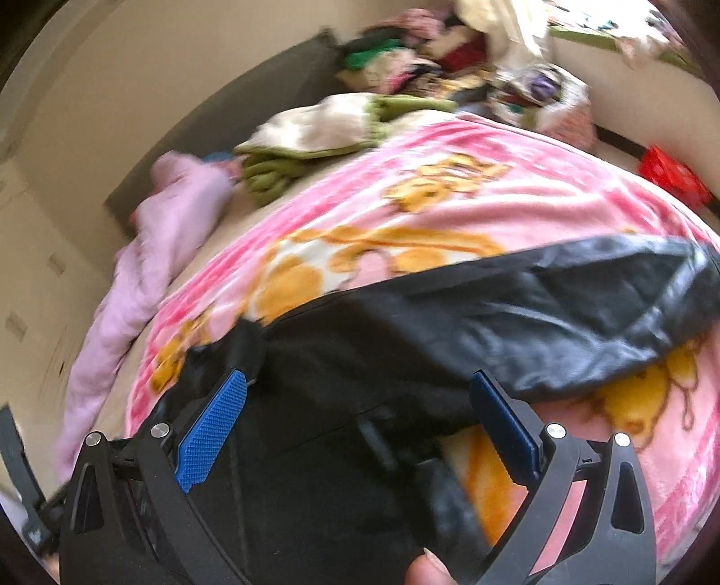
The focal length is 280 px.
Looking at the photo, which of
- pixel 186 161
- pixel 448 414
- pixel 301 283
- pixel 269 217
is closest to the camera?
pixel 448 414

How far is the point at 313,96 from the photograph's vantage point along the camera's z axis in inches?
57.59

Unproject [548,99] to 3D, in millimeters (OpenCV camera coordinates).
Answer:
(892, -920, 807)

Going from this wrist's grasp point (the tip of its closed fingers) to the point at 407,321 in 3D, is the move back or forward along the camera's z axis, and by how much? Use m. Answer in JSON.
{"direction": "forward", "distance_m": 0.110}

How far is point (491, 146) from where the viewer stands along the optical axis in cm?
43.5

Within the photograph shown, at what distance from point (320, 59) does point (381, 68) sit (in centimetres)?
55.6

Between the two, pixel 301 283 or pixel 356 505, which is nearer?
pixel 356 505

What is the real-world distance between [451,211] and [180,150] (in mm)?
1961

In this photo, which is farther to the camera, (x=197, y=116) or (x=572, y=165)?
(x=197, y=116)

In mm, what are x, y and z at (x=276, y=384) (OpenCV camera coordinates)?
(-90, 99, 287)

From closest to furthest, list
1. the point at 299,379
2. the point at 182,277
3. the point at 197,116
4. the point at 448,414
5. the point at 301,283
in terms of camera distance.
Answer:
the point at 448,414, the point at 299,379, the point at 301,283, the point at 182,277, the point at 197,116

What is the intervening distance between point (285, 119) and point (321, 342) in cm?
87.3

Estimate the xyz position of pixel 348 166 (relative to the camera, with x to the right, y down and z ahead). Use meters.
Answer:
(-0.024, -0.331, 0.653)

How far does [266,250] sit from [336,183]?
0.231 metres

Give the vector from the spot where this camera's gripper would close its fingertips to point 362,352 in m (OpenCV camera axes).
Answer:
(0.003, 0.016, 0.124)

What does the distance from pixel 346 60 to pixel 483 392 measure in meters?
1.844

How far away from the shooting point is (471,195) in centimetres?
35.5

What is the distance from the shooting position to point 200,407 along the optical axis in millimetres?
81

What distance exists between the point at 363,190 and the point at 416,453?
0.476m

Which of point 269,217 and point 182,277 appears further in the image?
point 182,277

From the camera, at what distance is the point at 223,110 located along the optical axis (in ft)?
4.525

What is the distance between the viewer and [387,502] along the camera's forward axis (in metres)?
0.168

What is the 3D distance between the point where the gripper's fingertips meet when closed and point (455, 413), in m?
0.085

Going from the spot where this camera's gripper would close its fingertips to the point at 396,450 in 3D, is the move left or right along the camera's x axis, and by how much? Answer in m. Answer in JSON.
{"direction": "right", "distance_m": 0.029}

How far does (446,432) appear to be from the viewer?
0.169m

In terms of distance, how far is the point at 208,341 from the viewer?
43.5cm

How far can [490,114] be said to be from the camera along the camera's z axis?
111.0cm
